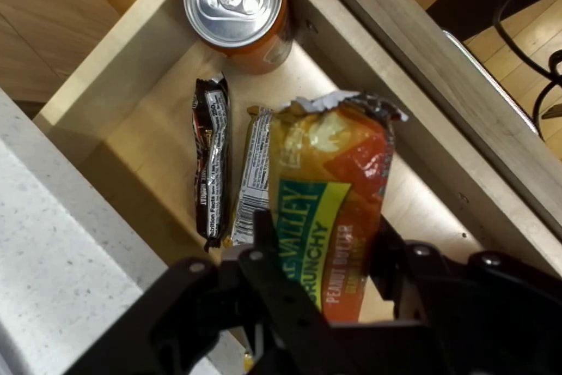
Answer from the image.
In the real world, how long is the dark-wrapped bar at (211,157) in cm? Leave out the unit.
13.1
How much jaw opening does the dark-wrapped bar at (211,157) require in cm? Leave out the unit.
2.7
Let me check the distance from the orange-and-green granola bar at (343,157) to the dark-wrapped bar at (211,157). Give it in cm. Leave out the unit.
18.4
